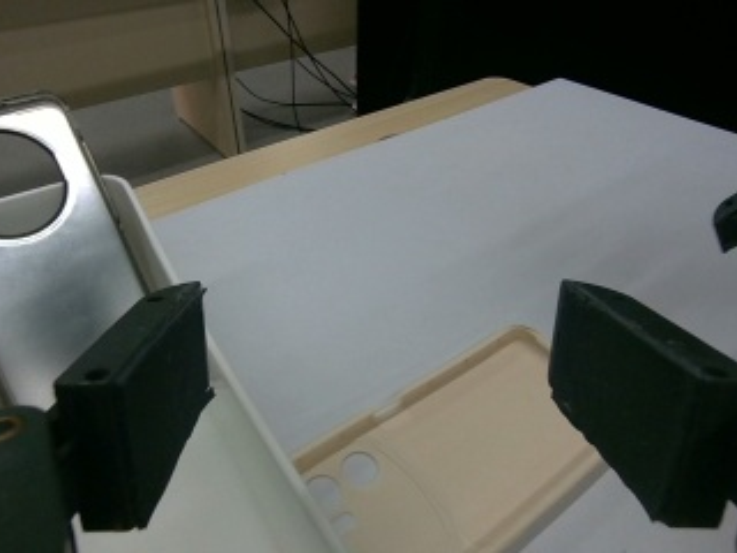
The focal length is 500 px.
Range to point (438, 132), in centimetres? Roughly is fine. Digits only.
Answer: 52
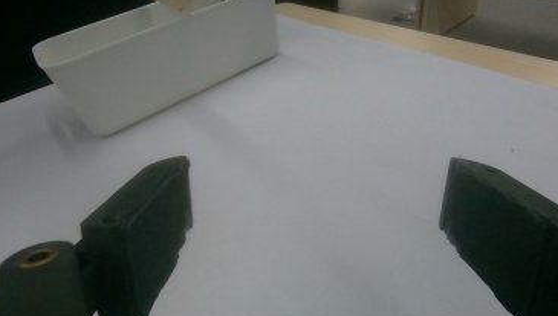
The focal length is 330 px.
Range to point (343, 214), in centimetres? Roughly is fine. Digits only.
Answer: 25
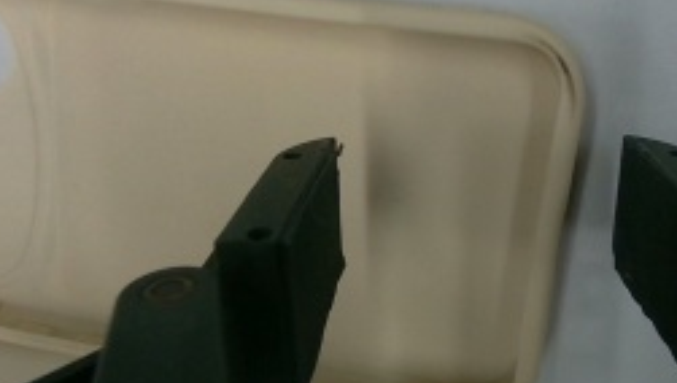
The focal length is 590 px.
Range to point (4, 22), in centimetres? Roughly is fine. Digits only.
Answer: 14
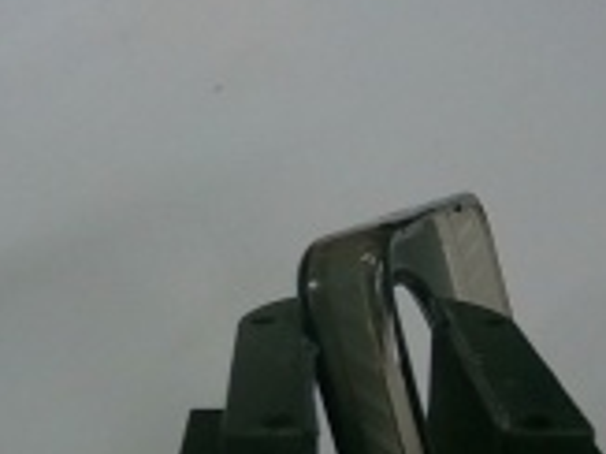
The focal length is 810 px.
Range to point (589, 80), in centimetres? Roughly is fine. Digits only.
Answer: 39
